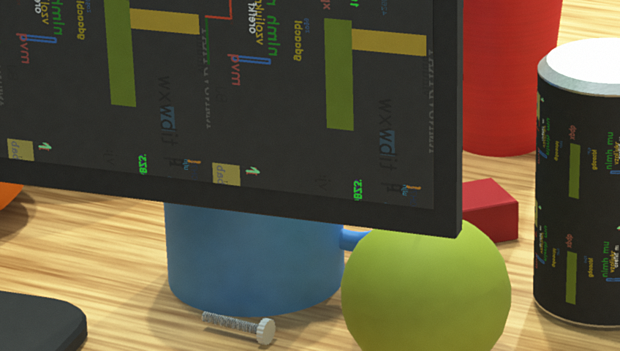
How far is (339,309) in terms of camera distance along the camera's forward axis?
3.049 feet

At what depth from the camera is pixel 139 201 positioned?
105.0 centimetres

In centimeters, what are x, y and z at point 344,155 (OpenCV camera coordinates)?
(1.3, -0.8, 74.3)

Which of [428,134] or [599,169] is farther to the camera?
[599,169]

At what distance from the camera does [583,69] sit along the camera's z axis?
0.871 metres

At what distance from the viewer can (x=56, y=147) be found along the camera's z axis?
2.579ft

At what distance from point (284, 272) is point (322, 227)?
0.028 meters

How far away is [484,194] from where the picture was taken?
995 mm

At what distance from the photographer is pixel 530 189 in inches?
41.41

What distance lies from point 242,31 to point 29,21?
0.294 feet

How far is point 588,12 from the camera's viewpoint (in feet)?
4.312

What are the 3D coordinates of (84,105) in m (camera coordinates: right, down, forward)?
(-0.089, -0.028, 0.774)

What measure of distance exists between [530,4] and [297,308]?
23.2 centimetres

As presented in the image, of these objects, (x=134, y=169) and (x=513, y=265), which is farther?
(x=513, y=265)

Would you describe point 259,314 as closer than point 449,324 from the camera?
No

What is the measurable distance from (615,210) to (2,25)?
286 millimetres

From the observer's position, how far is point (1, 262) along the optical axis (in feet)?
3.234
